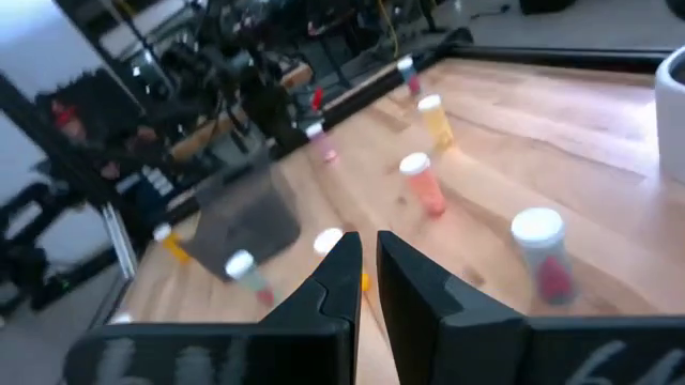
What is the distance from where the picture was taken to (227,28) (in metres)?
0.557

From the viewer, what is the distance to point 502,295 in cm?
24.1

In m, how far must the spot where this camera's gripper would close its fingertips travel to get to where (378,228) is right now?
0.267

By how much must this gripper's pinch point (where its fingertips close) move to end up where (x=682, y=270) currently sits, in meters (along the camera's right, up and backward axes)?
(0.185, -0.028, -0.089)

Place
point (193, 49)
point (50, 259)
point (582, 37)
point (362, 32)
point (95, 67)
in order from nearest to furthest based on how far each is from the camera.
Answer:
point (193, 49) → point (50, 259) → point (582, 37) → point (95, 67) → point (362, 32)

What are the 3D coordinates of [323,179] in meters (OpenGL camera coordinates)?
(-0.028, 0.017, -0.543)

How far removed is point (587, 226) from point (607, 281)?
50 mm

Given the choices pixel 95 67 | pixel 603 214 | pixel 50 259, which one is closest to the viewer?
pixel 603 214

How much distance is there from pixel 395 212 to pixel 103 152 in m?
0.586

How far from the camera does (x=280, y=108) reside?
2.255 feet

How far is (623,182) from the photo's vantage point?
10.43 inches

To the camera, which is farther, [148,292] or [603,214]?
[148,292]

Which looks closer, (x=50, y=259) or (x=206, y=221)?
(x=206, y=221)

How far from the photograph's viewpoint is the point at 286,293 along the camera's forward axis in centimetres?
36.2

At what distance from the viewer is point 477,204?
0.326 metres

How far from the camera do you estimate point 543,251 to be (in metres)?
0.193

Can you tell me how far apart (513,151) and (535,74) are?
0.597 ft

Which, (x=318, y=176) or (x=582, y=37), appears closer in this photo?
(x=318, y=176)

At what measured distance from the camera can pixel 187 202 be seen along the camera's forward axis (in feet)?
2.508

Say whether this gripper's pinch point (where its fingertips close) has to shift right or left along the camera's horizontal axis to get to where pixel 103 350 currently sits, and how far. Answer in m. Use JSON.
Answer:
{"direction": "left", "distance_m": 0.034}

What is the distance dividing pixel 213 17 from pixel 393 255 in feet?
1.906

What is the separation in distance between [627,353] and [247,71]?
626 mm

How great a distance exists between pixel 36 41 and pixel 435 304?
4.965 meters

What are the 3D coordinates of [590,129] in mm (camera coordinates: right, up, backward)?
(239, 58, -331)

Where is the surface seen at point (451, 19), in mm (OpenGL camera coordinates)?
(1416, 2202, -4468)

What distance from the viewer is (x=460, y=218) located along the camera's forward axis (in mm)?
322

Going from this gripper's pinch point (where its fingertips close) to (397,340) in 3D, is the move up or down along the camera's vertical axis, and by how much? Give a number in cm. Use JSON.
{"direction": "down", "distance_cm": 1.7}
